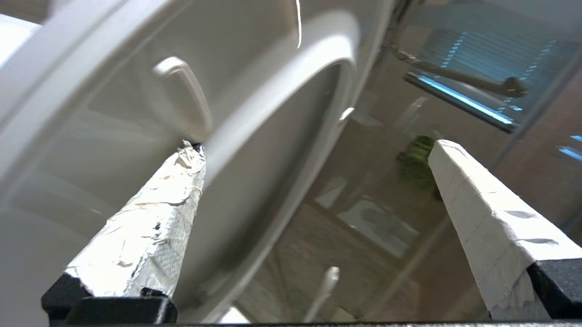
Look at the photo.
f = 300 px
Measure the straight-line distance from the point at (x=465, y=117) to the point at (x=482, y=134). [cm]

11.1

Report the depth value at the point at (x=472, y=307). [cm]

102.3

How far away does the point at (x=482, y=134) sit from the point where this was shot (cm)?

128.5

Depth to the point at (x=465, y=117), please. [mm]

1344

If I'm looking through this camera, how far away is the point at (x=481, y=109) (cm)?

131.8

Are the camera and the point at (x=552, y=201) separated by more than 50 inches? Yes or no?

No

